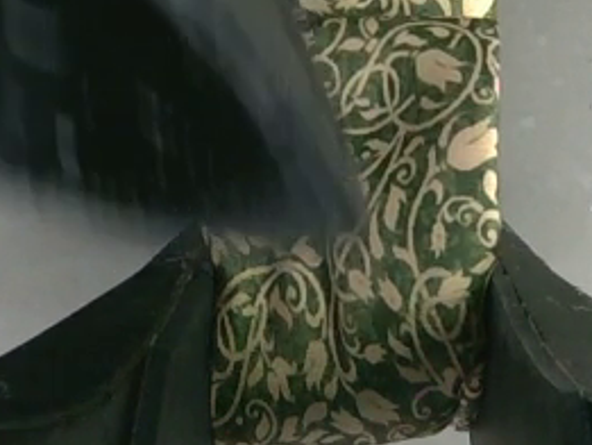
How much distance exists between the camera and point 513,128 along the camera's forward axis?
0.143 m

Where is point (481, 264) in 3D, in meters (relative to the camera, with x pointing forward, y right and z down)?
(0.113, 0.024, 0.005)

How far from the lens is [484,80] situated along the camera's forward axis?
10.7cm

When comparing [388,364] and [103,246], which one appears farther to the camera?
[103,246]

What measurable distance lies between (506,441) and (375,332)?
2.2cm

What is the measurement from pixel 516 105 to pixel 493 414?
0.186 ft

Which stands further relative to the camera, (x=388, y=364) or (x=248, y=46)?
(x=388, y=364)

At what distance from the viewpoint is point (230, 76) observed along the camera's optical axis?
2.74 inches

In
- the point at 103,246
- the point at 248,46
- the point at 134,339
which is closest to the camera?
the point at 248,46

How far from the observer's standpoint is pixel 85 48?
66mm

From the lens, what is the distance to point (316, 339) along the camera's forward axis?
0.371 feet

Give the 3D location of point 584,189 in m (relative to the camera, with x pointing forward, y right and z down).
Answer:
(0.147, 0.049, -0.006)

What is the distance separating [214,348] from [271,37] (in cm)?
5.5

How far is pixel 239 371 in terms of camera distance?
0.114 m

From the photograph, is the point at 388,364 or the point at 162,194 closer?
the point at 162,194

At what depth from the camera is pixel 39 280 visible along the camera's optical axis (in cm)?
16.6

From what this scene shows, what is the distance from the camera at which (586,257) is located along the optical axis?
153mm

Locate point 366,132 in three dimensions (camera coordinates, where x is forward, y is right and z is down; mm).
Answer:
(111, 9, -11)

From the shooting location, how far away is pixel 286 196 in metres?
0.082

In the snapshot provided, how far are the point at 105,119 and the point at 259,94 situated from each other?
13 millimetres

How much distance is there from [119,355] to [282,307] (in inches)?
1.16

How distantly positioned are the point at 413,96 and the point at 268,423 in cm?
4.5

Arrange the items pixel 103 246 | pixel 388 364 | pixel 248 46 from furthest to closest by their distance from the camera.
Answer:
1. pixel 103 246
2. pixel 388 364
3. pixel 248 46
